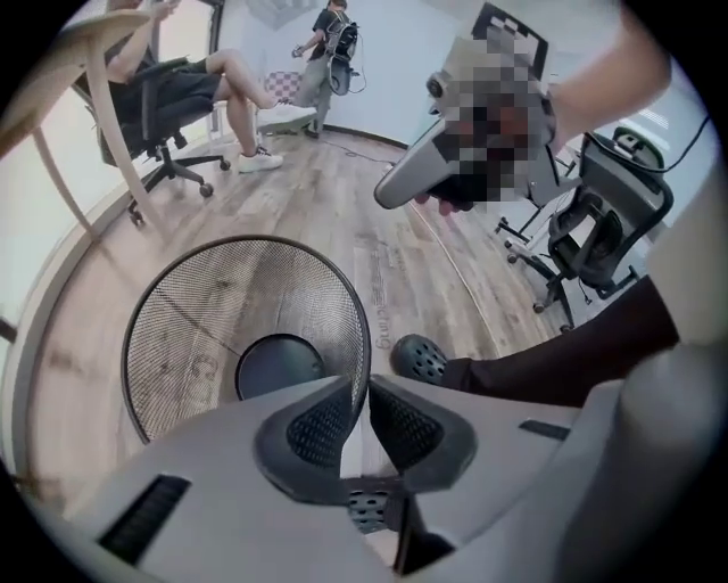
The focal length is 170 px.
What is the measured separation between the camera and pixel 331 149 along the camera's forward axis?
1384mm

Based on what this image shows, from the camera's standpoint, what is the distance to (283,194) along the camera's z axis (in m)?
0.721

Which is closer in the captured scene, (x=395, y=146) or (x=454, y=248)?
(x=454, y=248)

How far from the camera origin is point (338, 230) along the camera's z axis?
2.118 ft

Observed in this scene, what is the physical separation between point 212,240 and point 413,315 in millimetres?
721

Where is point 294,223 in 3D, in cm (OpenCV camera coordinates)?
(-25.6, -26.3, 61.1)

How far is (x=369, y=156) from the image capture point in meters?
1.488

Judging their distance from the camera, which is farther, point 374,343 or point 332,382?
point 374,343

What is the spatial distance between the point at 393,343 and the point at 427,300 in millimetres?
209

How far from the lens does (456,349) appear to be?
1.550 ft

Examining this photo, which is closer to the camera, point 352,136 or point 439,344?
point 439,344

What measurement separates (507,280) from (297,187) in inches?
49.66

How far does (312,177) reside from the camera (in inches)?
35.35

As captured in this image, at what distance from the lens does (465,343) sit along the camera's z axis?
49.1cm

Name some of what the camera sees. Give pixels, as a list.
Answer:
- seated person [171, 92]

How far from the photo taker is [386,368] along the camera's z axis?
1.289ft

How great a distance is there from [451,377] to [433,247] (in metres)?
0.603

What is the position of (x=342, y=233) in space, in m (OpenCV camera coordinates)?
(-0.068, -0.224, 0.641)
